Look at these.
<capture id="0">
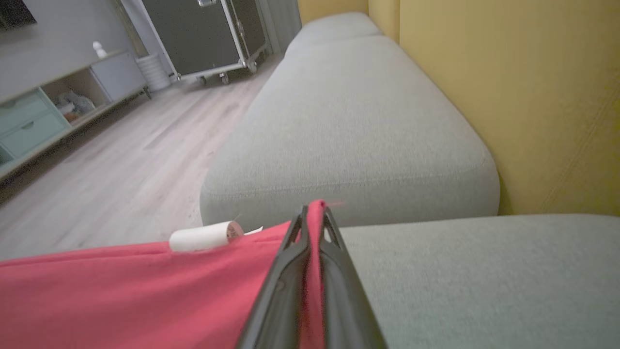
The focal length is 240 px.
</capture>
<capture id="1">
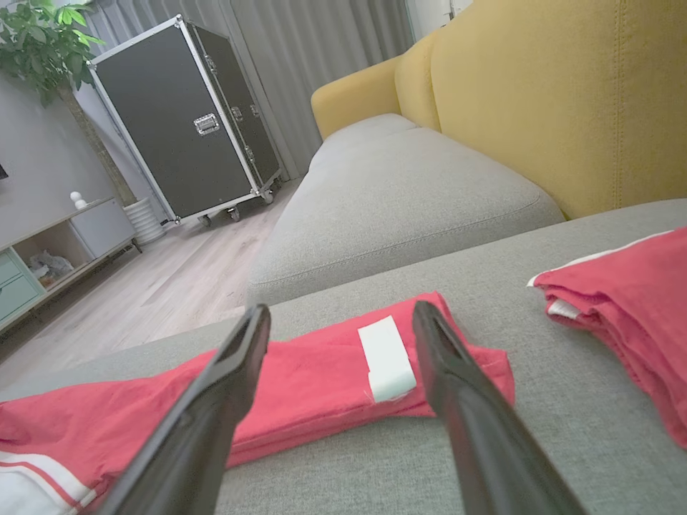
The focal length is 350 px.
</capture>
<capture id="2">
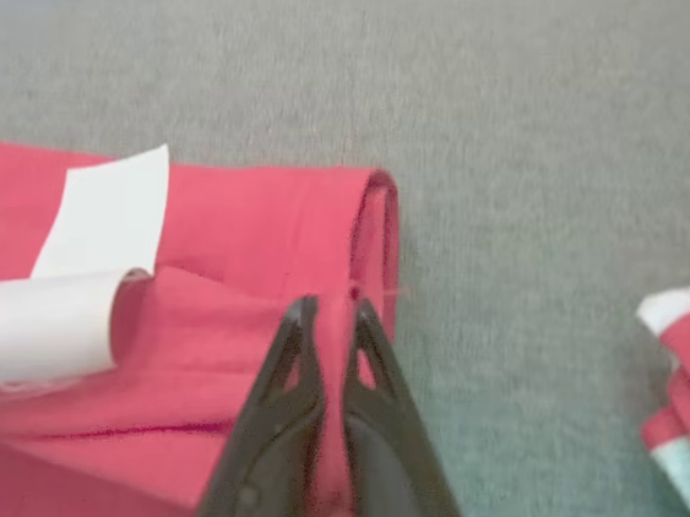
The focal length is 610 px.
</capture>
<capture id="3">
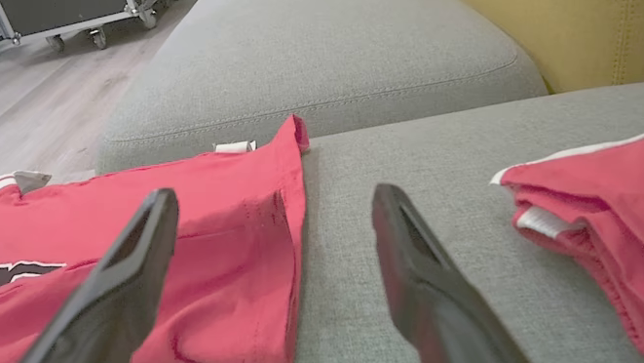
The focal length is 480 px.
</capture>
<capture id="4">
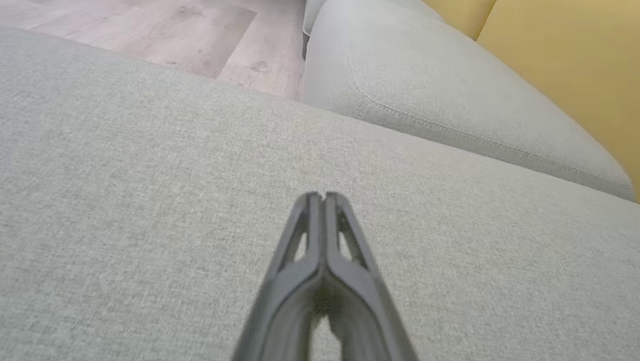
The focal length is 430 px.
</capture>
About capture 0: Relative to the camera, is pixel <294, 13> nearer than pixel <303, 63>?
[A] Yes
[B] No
[B]
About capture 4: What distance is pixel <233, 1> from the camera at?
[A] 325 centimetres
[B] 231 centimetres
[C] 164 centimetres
[B]
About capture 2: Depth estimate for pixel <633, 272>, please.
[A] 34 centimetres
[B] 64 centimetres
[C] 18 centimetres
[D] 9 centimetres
[C]
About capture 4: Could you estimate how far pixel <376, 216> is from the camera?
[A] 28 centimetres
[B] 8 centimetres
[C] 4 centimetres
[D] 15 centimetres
[A]
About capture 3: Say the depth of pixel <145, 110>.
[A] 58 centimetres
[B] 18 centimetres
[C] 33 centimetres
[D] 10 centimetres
[A]
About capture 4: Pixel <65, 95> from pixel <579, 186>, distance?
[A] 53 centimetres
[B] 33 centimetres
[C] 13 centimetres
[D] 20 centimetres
[A]
